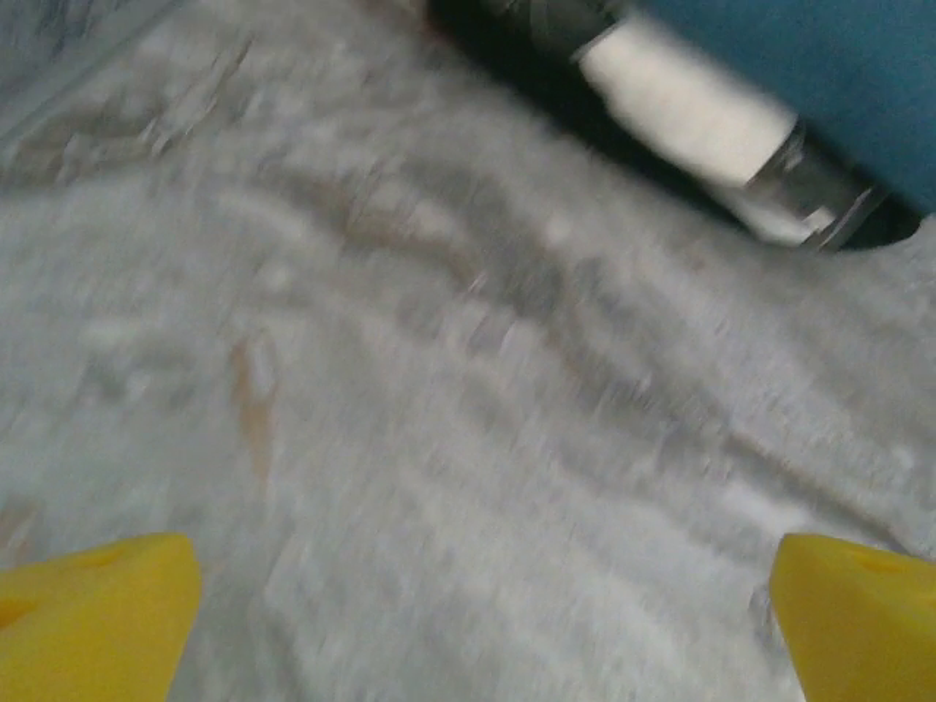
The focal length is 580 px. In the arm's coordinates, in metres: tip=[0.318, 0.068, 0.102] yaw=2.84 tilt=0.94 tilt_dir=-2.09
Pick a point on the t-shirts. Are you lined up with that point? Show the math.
T-shirts: at (821, 73)
Going straight down, the gripper lands at: (400, 600)
Error right in the picture: about 0.128 m
Error up in the picture: about 0.170 m
Picture right, in the arm's axes = (cos(yaw), sin(yaw)) = (cos(2.84), sin(2.84)) = (-0.955, 0.297)
Picture up, in the arm's axes = (-sin(yaw), cos(yaw)) = (-0.297, -0.955)
Move = error right * picture right + error up * picture up = 0.128 * (-0.955, 0.297) + 0.170 * (-0.297, -0.955) = (-0.173, -0.124) m
Goal = tip + move = (0.318, 0.068) + (-0.173, -0.124) = (0.145, -0.056) m
Distance to move = sqrt((-0.173)^2 + (-0.124)^2) = 0.213 m
Lined up (within 0.02 m)? 0.213 >= 0.02, so no
